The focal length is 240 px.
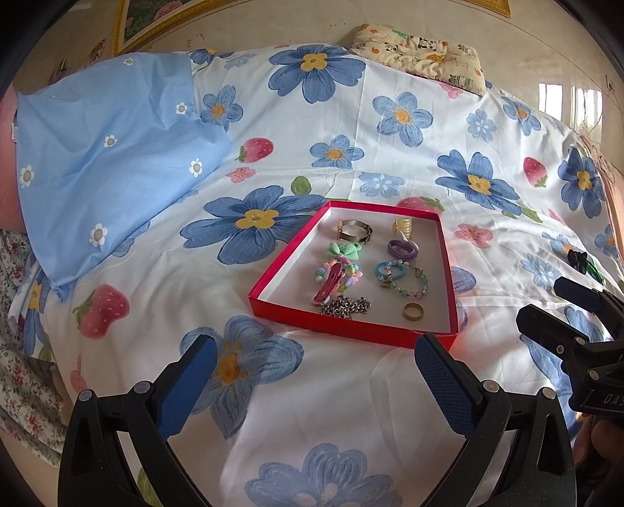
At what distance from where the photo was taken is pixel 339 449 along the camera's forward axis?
14.8cm

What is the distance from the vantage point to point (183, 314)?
0.293m

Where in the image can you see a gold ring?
(412, 312)

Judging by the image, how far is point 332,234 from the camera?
43.6 cm

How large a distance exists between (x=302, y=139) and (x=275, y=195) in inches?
10.29

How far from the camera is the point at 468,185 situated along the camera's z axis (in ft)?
1.973

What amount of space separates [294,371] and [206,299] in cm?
17.9

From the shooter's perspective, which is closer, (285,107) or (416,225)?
(416,225)

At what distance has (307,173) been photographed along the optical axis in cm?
64.8

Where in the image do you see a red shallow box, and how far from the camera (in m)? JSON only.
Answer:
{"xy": [288, 317], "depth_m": 0.263}

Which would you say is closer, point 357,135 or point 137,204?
point 137,204

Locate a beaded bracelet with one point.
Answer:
[405,279]

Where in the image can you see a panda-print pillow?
(420, 54)

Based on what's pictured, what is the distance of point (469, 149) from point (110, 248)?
3.454 ft

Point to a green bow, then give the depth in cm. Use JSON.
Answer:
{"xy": [343, 250], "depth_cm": 37.7}

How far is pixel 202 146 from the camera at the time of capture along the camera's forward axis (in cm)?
63.0

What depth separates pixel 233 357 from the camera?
0.779 feet

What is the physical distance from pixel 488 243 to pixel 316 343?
15.81 inches

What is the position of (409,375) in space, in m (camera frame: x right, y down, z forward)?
(0.084, 0.097, 0.189)

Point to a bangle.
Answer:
(353,230)

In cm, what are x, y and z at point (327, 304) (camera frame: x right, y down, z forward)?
(1.6, 4.7, 30.1)

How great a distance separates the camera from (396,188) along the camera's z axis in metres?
0.593

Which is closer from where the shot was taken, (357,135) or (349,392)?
(349,392)
